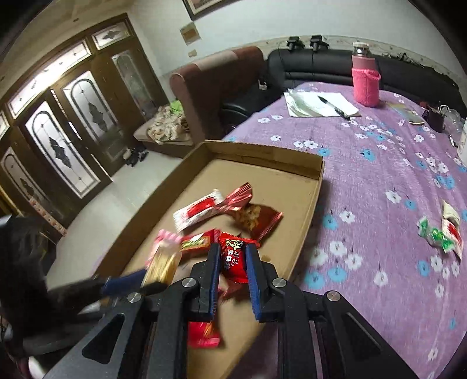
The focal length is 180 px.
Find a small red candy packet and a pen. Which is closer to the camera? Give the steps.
Small red candy packet: at (232, 246), depth ≈ 11.7 cm
Pen: at (339, 112), depth ≈ 32.8 cm
Depths: 11.7 < 32.8
Closer: small red candy packet
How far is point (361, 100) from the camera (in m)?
0.333
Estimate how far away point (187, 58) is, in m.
1.870
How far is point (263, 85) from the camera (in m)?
1.295
